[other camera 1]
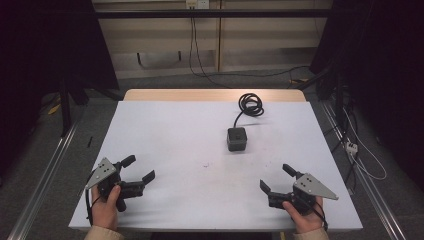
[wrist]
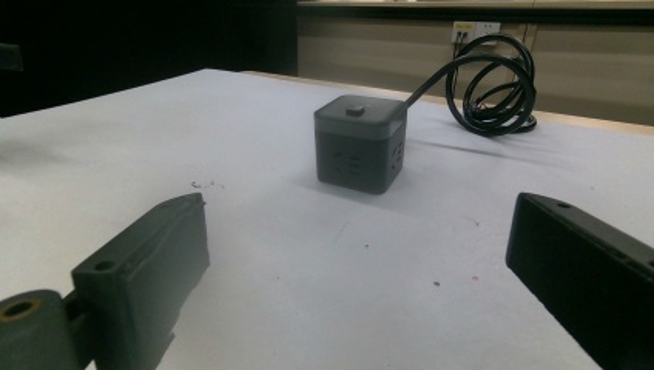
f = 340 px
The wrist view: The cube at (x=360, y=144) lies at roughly 23.8 centimeters from the camera.
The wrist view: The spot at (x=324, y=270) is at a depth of 19.0 centimeters.
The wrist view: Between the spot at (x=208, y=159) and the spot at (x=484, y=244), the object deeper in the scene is the spot at (x=208, y=159).
